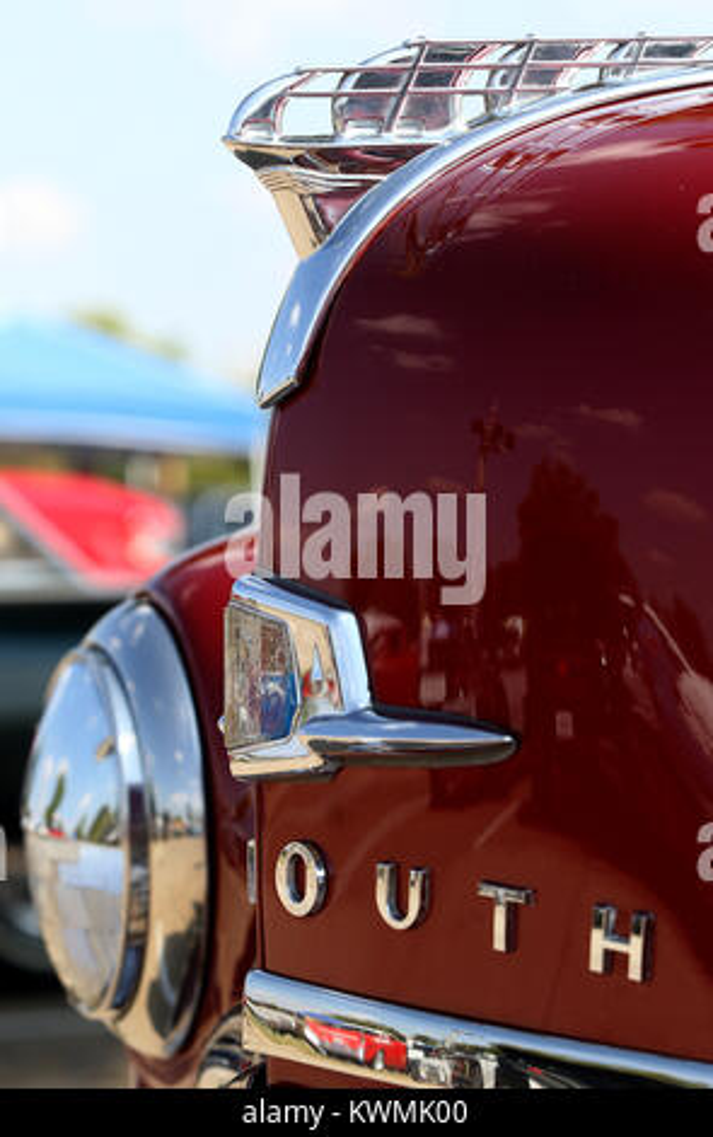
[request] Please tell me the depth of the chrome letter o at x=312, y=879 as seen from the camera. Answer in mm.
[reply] Estimated at 1033 mm.
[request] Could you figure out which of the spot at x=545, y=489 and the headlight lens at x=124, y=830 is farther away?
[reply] The headlight lens at x=124, y=830 is further away.
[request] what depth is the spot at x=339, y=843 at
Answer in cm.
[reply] 102.3 cm or so.
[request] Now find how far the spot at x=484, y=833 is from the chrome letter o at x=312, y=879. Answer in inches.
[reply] Somewhere around 3.5 in.
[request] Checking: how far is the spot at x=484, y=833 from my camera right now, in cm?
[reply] About 97.8 cm.
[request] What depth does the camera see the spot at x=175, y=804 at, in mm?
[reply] Approximately 1260 mm.
